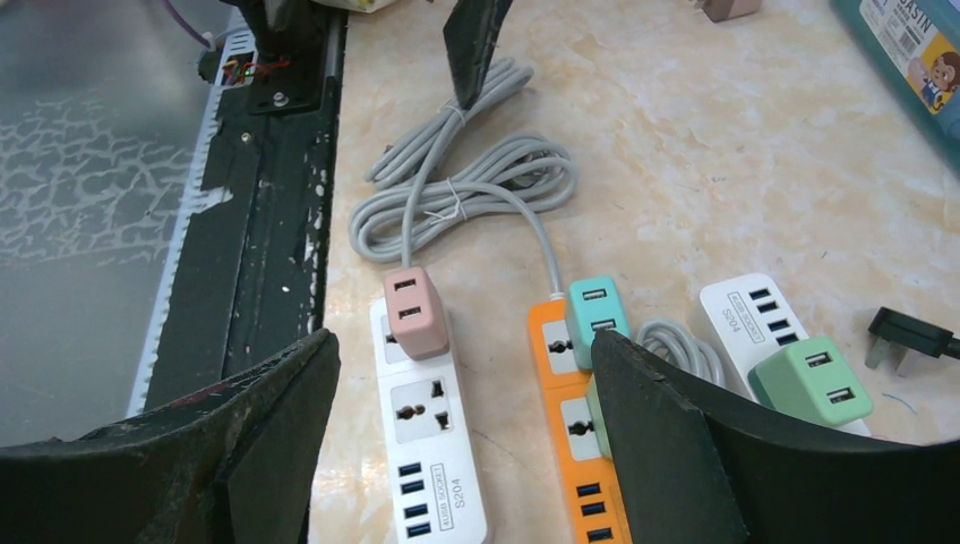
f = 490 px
> how far ahead along the gripper direction is the teal charger seen at <594, 306>
A rough figure will do.
0.07 m
> sideways offset the plug seen at <414, 306> vs gripper
A rough figure will do.
left 0.03 m
> Please say if the white power strip seen at <431, 465> is on the left or right of the tool.
left
> How far does the teal charger seen at <594, 306> sit to either side of the jaws? A rough figure will do.
right 0.06 m
> how far left-right is the orange power strip seen at <588, 475> relative to the hand
A rough figure will do.
right 0.06 m
> How far past the fingertips, in the pointing direction, is the plug seen at <414, 306>? A rough figure will do.
0.08 m
